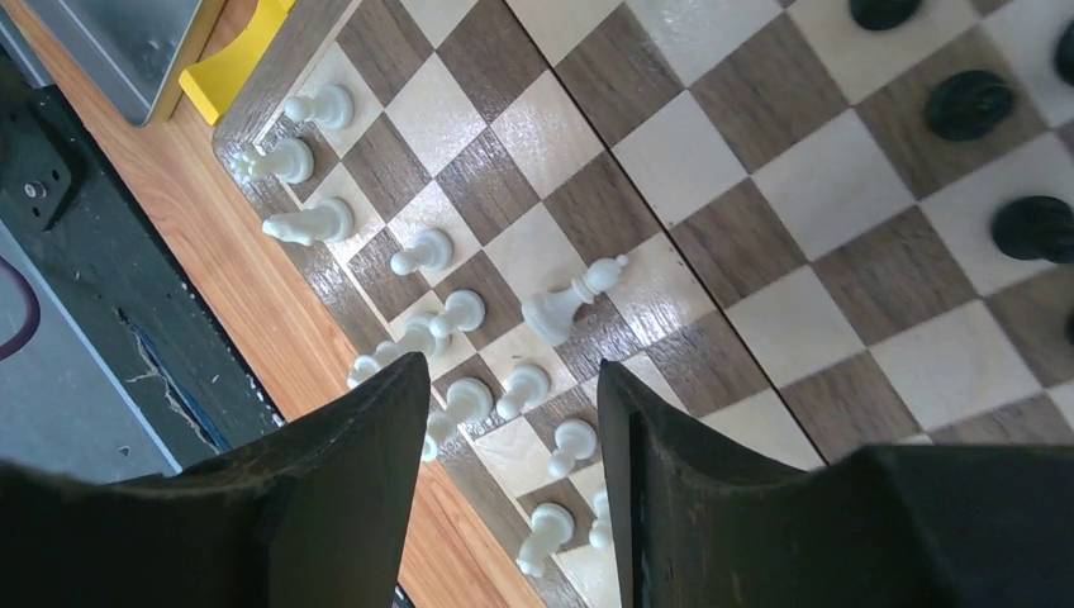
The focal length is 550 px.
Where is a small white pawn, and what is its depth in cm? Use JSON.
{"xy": [427, 253], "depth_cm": 19.8}
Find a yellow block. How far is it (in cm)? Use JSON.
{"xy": [214, 79], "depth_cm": 23.0}
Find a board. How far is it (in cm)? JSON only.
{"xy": [684, 133], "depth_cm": 15.9}
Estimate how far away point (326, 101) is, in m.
0.195
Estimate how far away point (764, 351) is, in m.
0.170
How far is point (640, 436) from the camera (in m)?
0.088
